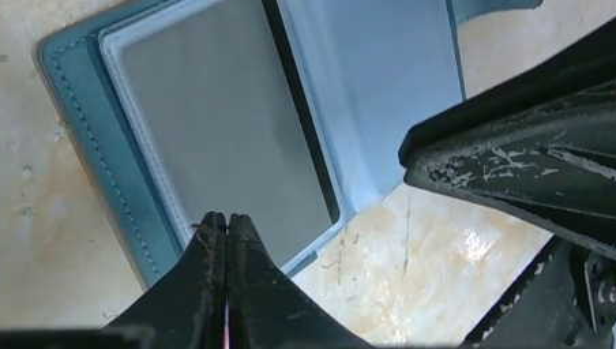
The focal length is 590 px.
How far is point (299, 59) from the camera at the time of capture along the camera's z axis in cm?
19.1

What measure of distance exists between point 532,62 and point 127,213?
0.727 feet

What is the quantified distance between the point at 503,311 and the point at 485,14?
150 mm

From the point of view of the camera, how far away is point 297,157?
0.645ft

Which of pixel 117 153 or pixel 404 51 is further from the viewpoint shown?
pixel 404 51

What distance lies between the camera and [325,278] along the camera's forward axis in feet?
0.732

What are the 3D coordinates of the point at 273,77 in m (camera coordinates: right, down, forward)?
(-0.011, -0.031, 0.185)

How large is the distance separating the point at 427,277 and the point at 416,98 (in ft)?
0.271

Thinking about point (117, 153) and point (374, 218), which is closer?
point (117, 153)

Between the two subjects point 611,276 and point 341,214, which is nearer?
point 341,214

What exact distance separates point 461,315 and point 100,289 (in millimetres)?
189

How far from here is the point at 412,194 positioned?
0.252m

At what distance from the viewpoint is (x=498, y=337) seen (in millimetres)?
318

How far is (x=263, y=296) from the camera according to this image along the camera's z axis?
0.095m

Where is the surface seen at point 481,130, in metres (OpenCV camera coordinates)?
(0.045, -0.012, 0.161)

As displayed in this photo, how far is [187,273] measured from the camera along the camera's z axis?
0.342ft

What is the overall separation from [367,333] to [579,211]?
0.102m

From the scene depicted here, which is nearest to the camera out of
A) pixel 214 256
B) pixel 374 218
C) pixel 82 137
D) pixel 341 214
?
pixel 214 256

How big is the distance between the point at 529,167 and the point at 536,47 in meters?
0.157

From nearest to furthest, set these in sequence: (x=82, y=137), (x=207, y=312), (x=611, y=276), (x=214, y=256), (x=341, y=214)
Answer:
1. (x=207, y=312)
2. (x=214, y=256)
3. (x=82, y=137)
4. (x=341, y=214)
5. (x=611, y=276)

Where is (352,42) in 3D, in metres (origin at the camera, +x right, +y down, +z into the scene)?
(0.015, -0.046, 0.206)

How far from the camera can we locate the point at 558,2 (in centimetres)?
31.0

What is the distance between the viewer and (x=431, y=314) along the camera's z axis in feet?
0.905
